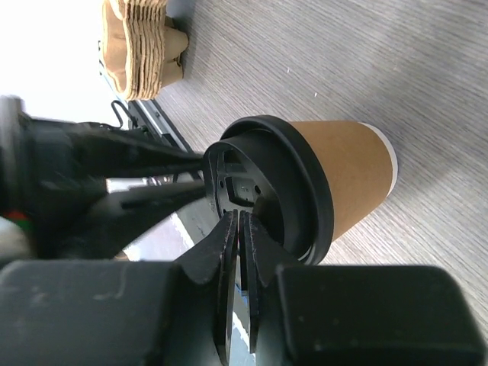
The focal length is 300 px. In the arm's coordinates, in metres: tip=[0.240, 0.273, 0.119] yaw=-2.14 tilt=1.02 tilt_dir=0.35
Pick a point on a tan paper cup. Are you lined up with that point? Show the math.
Tan paper cup: at (356, 156)
Where the gripper would land if lowered vertically: (244, 217)
Error right in the picture: about 0.025 m
Error up in the picture: about 0.028 m
Picture right, in the arm's axes = (cos(yaw), sin(yaw)) = (cos(-2.14), sin(-2.14)) = (-0.539, -0.842)
Picture up, in the arm's axes = (-sin(yaw), cos(yaw)) = (0.842, -0.539)
Move = error right * picture right + error up * picture up = 0.025 * (-0.539, -0.842) + 0.028 * (0.842, -0.539) = (0.010, -0.036) m
New position = tip + move = (0.240, 0.273) + (0.010, -0.036) = (0.250, 0.237) m
Distance to move = sqrt(0.010^2 + (-0.036)^2) = 0.037 m
Lined up (within 0.02 m)? 0.037 >= 0.02, so no
